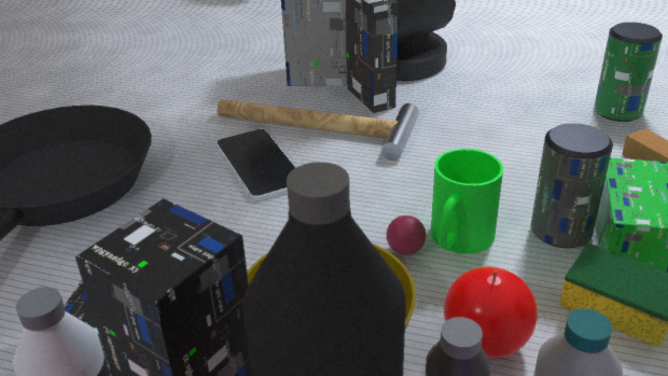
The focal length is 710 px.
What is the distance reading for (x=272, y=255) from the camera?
35.8 centimetres

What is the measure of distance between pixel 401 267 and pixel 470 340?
155 mm

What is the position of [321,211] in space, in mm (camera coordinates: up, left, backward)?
(-11, 6, -329)

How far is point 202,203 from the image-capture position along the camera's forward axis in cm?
85.6

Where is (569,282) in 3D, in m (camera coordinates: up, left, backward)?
(-0.090, -0.224, -0.676)

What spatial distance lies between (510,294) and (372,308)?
29.0 cm

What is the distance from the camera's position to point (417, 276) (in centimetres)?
73.8

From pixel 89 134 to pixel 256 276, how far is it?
68.7 cm

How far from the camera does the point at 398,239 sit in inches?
29.19

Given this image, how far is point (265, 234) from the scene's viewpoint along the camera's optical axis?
0.802 metres

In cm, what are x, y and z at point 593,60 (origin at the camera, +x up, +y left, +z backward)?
(20.5, -41.8, -114.7)

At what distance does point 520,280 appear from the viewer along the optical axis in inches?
24.73

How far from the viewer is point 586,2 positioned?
135.7 centimetres

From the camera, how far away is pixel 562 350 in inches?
19.76

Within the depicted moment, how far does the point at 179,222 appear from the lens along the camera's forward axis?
44.5cm
